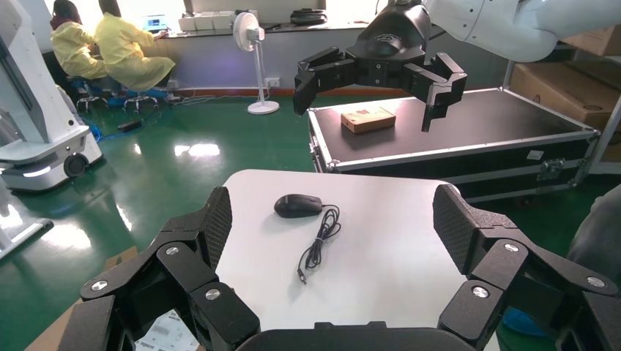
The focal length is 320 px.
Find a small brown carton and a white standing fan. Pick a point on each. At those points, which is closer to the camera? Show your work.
Small brown carton: at (367, 119), depth ≈ 162.6 cm
White standing fan: at (253, 44), depth ≈ 292.5 cm
Compare the depths: 162.6 < 292.5
Closer: small brown carton
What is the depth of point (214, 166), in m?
2.526
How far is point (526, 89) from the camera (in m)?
2.233
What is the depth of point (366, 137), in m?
1.543
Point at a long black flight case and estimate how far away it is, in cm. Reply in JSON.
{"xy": [455, 139], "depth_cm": 150.7}
